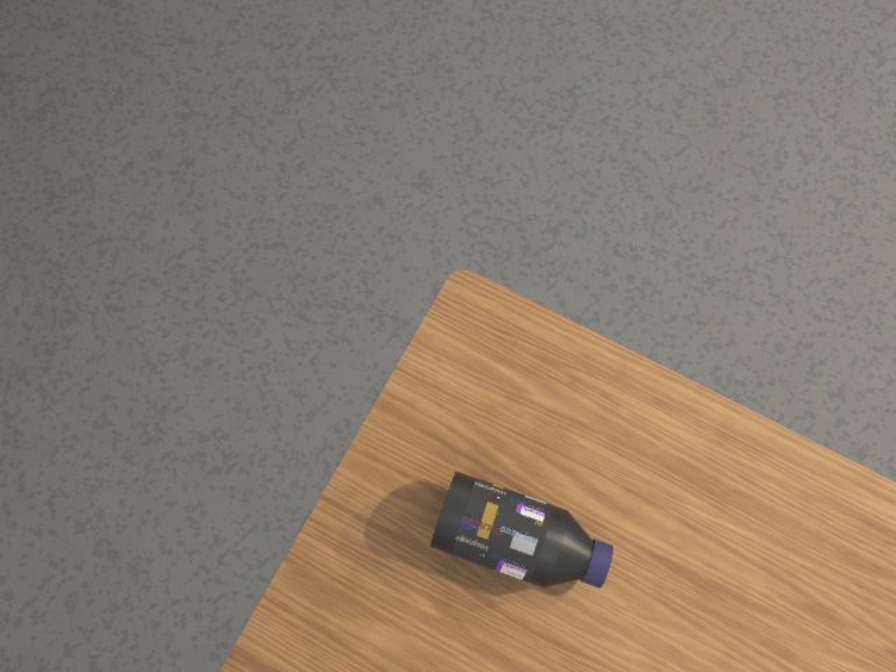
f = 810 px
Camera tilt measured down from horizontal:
72 degrees
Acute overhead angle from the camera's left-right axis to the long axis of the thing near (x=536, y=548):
19 degrees
